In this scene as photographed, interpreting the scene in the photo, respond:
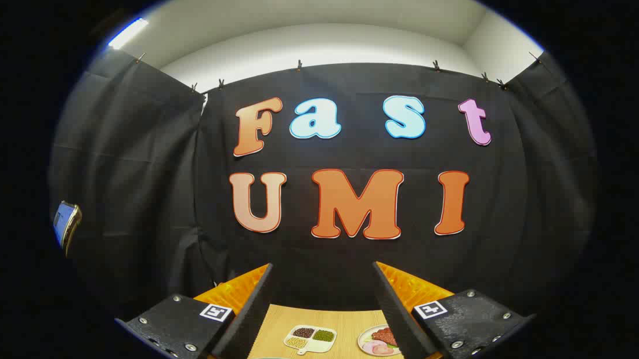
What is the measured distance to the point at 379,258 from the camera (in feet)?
2.295

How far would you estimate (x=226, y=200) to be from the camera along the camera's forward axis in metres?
0.904

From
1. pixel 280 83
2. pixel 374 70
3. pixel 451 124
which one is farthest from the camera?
pixel 280 83

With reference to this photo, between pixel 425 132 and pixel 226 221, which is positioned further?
pixel 226 221

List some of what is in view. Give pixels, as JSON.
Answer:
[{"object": "desk", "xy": [347, 350]}]

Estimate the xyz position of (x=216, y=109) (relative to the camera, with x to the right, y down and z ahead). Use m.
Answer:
(-0.646, -0.506, 0.993)

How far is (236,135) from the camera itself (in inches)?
36.31

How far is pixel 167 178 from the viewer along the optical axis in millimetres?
799

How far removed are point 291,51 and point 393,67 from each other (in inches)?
25.15

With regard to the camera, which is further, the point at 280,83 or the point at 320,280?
the point at 280,83

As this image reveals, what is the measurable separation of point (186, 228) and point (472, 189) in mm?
1462

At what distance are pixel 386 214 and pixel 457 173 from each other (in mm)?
380

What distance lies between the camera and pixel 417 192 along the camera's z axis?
69.2 centimetres

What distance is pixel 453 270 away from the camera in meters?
0.627

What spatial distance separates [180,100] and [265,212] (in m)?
0.997

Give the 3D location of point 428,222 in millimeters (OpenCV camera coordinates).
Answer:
(445, 198, 673)

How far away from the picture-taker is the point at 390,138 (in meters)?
0.738

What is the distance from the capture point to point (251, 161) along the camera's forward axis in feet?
2.872
